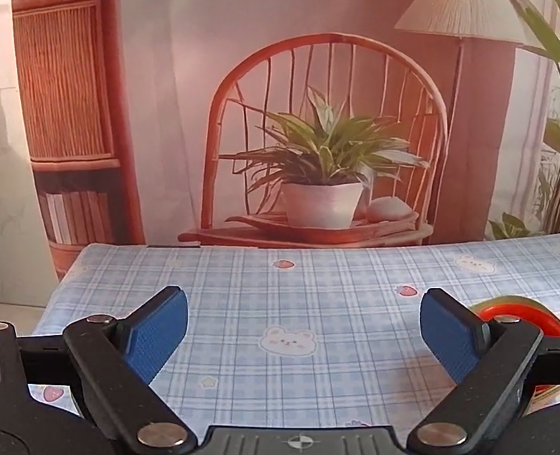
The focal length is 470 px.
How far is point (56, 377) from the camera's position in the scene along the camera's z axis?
0.306 ft

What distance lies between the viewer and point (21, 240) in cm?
131.1

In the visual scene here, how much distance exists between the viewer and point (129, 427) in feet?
0.212

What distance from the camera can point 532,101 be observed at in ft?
2.522

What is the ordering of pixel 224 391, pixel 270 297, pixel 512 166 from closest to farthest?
pixel 224 391 < pixel 270 297 < pixel 512 166

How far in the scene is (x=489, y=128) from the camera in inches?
31.30

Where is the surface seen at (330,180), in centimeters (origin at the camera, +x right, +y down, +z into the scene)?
(8.9, -8.2, 82.8)

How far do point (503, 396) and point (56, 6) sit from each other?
811mm

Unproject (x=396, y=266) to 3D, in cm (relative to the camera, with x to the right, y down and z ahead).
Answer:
(17.7, 6.1, 71.3)

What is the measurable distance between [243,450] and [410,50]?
0.763 metres

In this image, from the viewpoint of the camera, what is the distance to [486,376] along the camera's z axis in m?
0.075

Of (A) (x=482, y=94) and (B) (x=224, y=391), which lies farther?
(A) (x=482, y=94)

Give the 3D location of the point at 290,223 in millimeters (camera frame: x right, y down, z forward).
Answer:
(18, -8, 866)

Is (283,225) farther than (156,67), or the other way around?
(283,225)

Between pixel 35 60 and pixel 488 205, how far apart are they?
88.4 cm

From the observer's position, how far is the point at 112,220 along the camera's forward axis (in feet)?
2.769

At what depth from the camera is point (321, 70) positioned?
73.2 cm

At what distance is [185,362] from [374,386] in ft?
0.714

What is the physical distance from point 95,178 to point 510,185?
2.580ft

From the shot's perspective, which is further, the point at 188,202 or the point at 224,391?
the point at 188,202

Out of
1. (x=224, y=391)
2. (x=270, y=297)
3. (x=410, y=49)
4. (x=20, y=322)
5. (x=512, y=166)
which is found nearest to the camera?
(x=224, y=391)

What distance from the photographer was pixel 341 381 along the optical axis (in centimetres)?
50.8

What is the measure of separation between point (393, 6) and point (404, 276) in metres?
0.426
